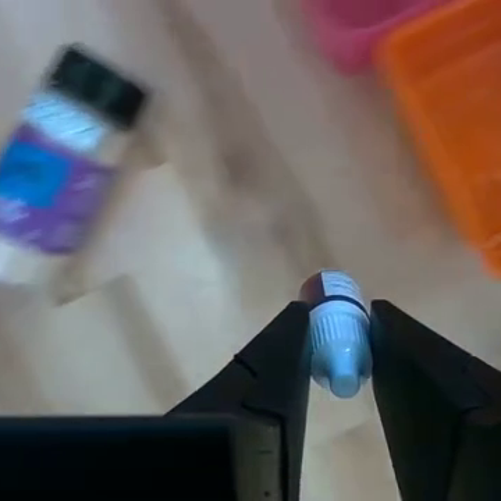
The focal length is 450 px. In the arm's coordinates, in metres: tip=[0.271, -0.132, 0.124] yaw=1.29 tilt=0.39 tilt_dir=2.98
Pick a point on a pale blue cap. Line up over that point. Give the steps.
Pale blue cap: at (337, 334)
Going straight down, the gripper lands at: (347, 325)
Offset right in the image ≈ -0.003 m
Offset up in the image ≈ -0.001 m
Image right, in the arm's axes = (cos(yaw), sin(yaw)) = (cos(1.29), sin(1.29)) = (0.277, 0.961)
Image up, in the arm's axes = (-sin(yaw), cos(yaw)) = (-0.961, 0.277)
Move = offset right · image right + offset up · image up = -0.003 · (0.277, 0.961) + (-0.001) · (-0.961, 0.277) = (0.000, -0.003) m
Target = tip + move = (0.271, -0.132) + (0.000, -0.003) = (0.271, -0.135) m
Length of the move = √(0.000² + (-0.003)²) = 0.003 m
Lined up to begin with (within 0.02 m)? 0.003 < 0.02, so yes
